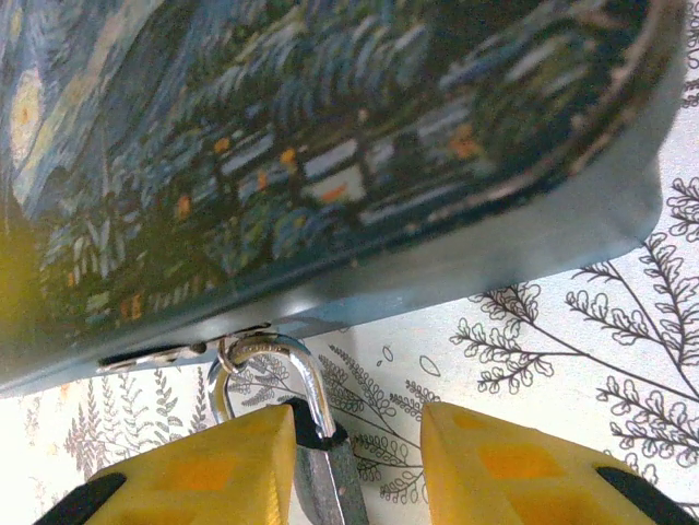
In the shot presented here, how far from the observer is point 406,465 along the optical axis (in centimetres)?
11.5

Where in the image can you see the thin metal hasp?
[186,352]

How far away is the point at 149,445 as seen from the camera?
0.194m

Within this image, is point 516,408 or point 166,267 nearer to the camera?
point 166,267

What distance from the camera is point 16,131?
9.7 cm

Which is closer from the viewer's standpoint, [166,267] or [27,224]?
[166,267]

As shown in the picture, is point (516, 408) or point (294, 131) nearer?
point (294, 131)

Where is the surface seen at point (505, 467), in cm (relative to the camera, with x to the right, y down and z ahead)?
(2.6, 3.5, 7.2)

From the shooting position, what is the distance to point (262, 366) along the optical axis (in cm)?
15.2

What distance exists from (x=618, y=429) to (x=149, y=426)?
18.9cm

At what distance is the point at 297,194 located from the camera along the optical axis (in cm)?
4.8

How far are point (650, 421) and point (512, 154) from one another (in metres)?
0.077

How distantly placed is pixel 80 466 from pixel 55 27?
0.236 m

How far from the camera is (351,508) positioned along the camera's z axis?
112 millimetres

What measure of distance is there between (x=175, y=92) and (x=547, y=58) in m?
0.049

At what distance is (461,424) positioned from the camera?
0.258 ft

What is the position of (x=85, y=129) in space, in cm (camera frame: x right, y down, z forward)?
(-4.8, -2.4, 7.6)

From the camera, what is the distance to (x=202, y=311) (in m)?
0.056
